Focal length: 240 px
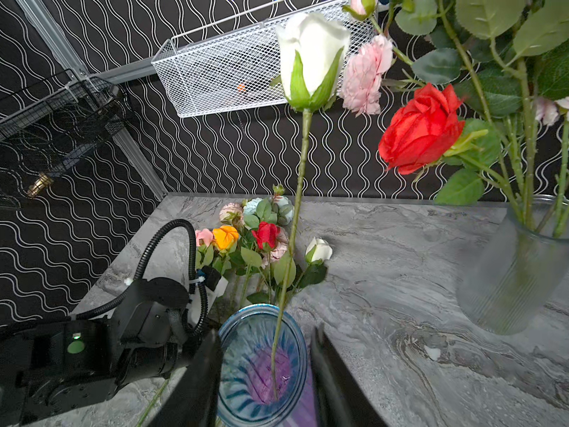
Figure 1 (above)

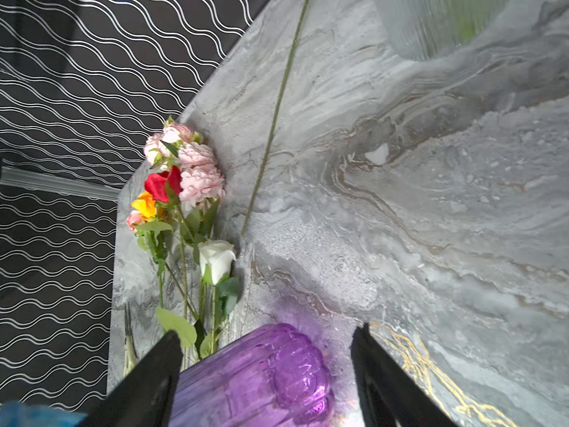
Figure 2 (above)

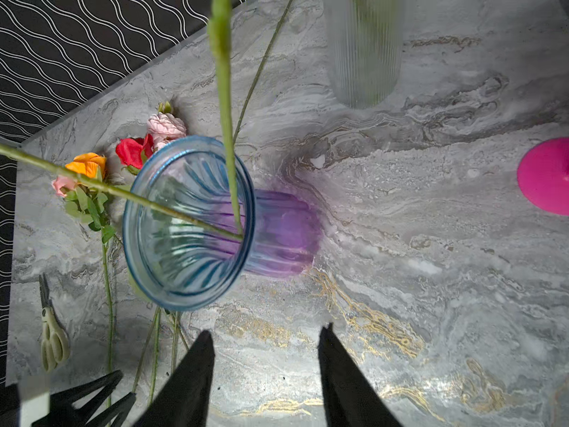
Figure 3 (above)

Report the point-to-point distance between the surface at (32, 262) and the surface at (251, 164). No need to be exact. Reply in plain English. Around 613 mm, point to point.
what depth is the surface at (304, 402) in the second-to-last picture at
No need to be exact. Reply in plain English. Around 217 mm.
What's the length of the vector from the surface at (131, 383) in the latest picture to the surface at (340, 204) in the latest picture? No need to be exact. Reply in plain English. My estimate is 455 mm.
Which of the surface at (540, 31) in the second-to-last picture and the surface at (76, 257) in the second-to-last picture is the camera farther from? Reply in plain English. The farther one is the surface at (76, 257) in the second-to-last picture.
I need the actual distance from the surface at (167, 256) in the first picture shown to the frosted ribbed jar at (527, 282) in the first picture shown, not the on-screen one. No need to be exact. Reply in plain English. That's roughly 714 mm.
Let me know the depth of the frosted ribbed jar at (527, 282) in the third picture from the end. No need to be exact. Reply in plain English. Approximately 323 mm.
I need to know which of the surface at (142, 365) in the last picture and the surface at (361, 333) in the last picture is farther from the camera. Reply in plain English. Probably the surface at (142, 365) in the last picture.
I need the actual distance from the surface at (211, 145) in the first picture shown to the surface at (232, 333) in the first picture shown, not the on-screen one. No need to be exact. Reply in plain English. Just about 578 mm.
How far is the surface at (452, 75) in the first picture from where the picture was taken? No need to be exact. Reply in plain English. That's 241 mm.
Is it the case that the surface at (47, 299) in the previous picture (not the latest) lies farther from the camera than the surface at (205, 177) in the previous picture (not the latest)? Yes
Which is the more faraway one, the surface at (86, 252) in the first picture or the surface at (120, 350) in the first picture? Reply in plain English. The surface at (86, 252) in the first picture is the more distant one.
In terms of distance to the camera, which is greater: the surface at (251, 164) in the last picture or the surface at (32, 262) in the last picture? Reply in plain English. My answer is the surface at (32, 262) in the last picture.
